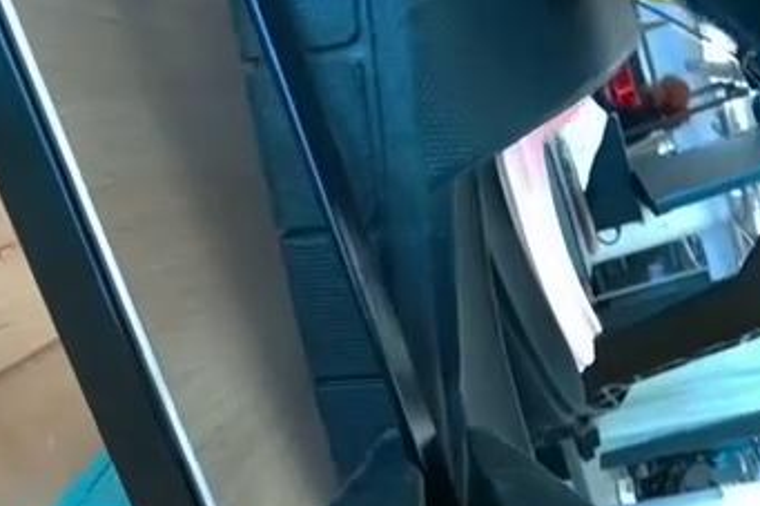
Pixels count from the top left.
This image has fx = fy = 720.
### To get the tool pointing straight at the shelf plank near (154, 261), which way do I go and by how much? Use meters.
left 0.047 m, up 0.025 m

### Along the approach direction, how far is the shelf plank near (154, 261) past the fingertips? Use meters.
0.023 m

